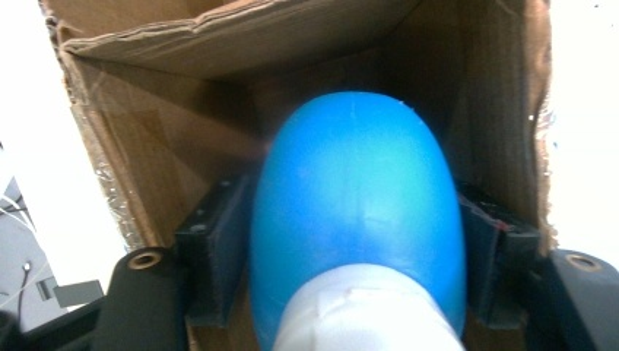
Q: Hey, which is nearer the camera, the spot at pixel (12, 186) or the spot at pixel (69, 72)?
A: spot at pixel (69, 72)
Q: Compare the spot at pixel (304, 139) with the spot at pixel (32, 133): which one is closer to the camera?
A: spot at pixel (304, 139)
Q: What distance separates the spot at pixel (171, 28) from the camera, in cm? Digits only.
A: 6.6
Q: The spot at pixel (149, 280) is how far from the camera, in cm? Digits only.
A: 6.0
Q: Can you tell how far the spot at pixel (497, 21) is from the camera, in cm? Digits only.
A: 7.6
